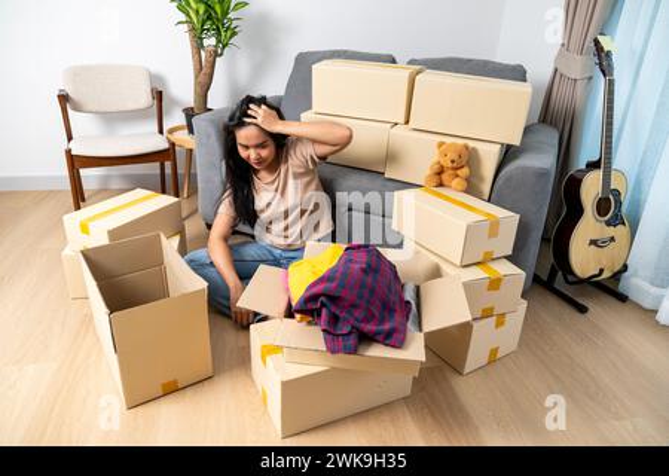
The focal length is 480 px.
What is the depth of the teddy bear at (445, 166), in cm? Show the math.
Edges: (452, 141), (446, 187)
True span ≈ 17.6 cm
Span in the image = √((452 - 446)² + (187 - 141)²) = 46 px
Depth = focal length · true span / span in the image = 480 · 17.6 / 46 = 183.7 cm
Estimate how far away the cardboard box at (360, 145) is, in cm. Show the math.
Edges: (300, 120), (388, 135)
True span ≈ 38.4 cm
Span in the image = √((388 - 300)² + (135 - 120)²) = 89 px
Depth = focal length · true span / span in the image = 480 · 38.4 / 89 = 207.1 cm
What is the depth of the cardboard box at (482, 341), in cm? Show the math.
Edges: (425, 344), (527, 308)
True span ≈ 35.1 cm
Span in the image = √((527 - 425)² + (344 - 308)²) = 108 px
Depth = focal length · true span / span in the image = 480 · 35.1 / 108 = 156.0 cm
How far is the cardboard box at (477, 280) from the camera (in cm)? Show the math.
Edges: (423, 255), (521, 270)
True span ≈ 31.2 cm
Span in the image = √((521 - 423)² + (270 - 255)²) = 99 px
Depth = focal length · true span / span in the image = 480 · 31.2 / 99 = 151.3 cm
